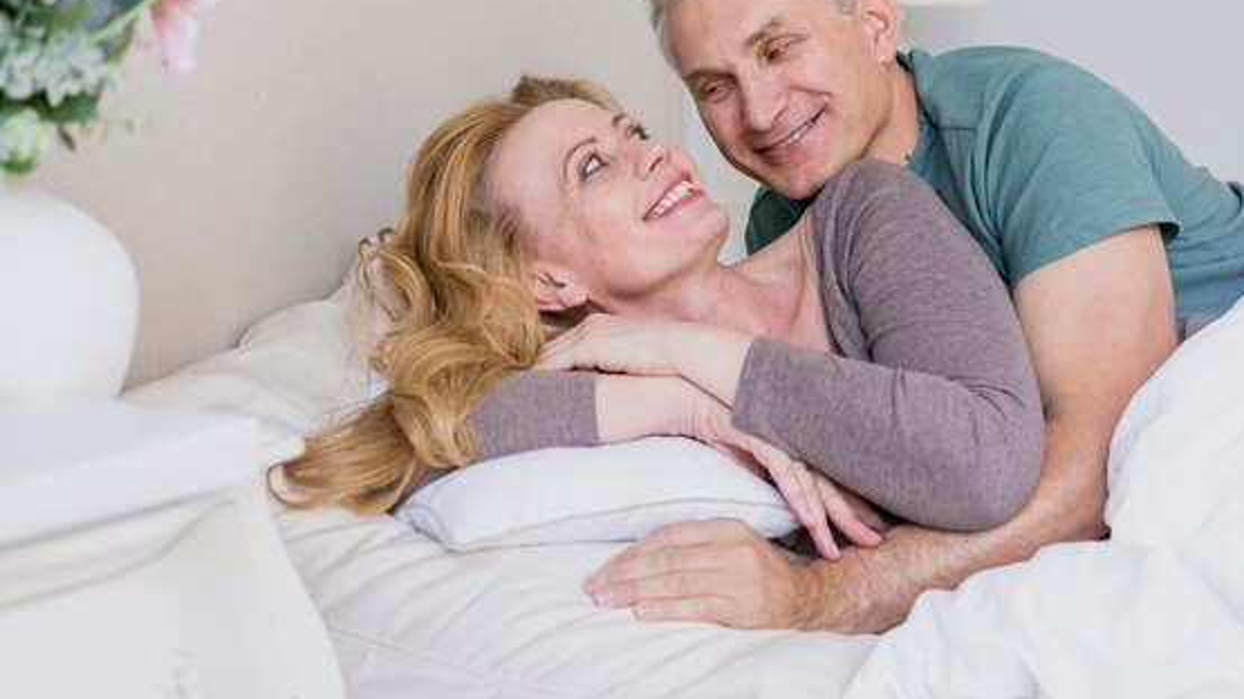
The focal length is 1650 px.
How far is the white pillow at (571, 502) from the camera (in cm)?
147.8
